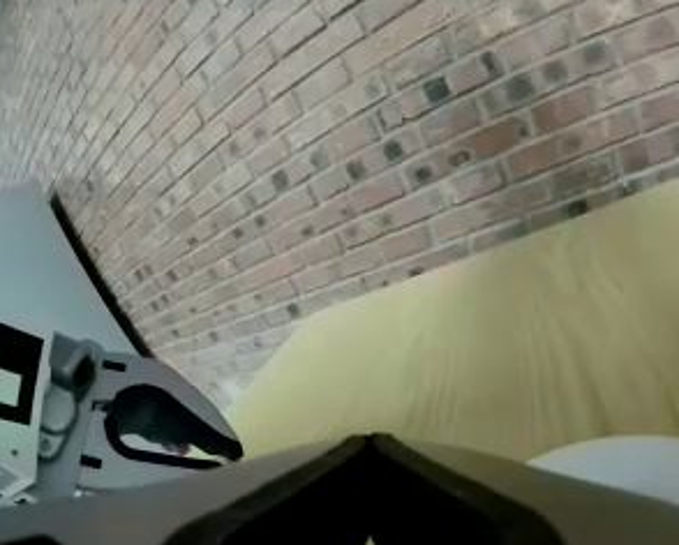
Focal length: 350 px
closest to lens, the spot at x=423, y=215 or the spot at x=195, y=165 = the spot at x=423, y=215
sensor-to-spot at x=403, y=139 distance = 616mm
distance from camera to the spot at x=377, y=58 = 565mm
